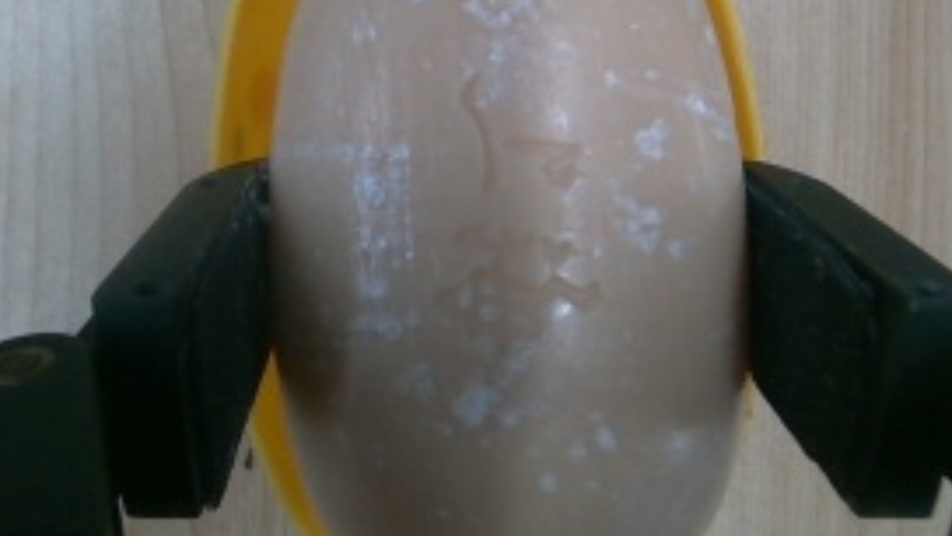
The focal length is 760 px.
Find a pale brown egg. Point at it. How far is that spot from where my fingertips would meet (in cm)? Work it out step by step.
Where the fingertips would meet: at (499, 219), depth ≈ 11.2 cm
Pale brown egg: at (509, 201), depth ≈ 7.4 cm
Forward = object depth − fingertip depth = 7.4 − 11.2 = -3.8 cm
Right of the fingertips ≈ -0.2 cm
Down from the fingertips ≈ -0.4 cm
Distance = √(forward² + right² + down²) = √((-3.8)² + (-0.2)² + (-0.4)²) = 3.8 cm
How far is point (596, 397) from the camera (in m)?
0.07
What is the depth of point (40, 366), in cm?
6.5
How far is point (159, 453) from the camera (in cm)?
6.8
